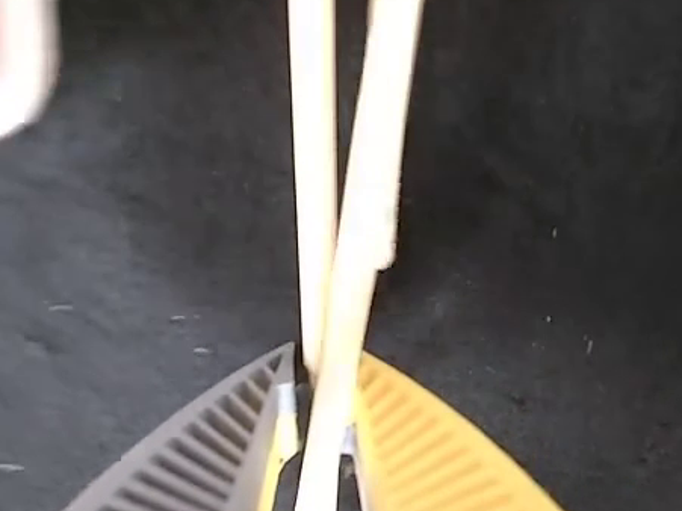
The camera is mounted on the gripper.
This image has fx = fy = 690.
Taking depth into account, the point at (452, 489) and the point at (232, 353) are 0.058 m apart.
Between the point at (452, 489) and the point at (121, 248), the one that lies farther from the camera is the point at (121, 248).
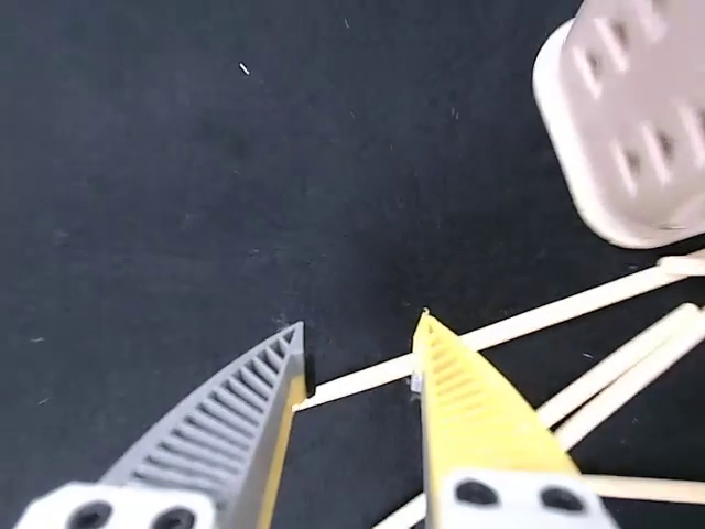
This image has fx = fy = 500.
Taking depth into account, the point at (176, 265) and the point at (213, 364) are 0.034 m apart.
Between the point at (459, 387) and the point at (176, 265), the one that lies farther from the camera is the point at (176, 265).
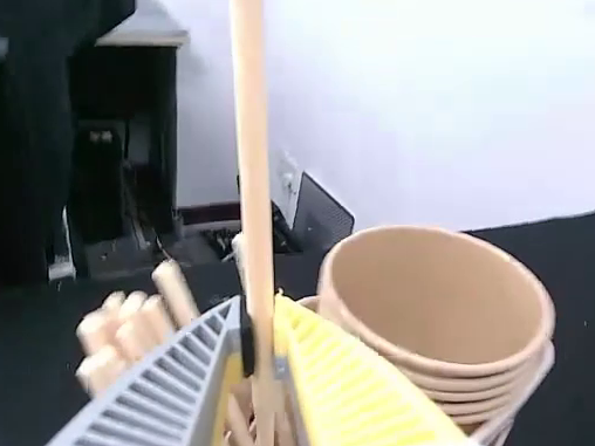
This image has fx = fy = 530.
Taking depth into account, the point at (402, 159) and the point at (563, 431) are 0.789 m apart.
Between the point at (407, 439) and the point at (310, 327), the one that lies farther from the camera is the point at (310, 327).
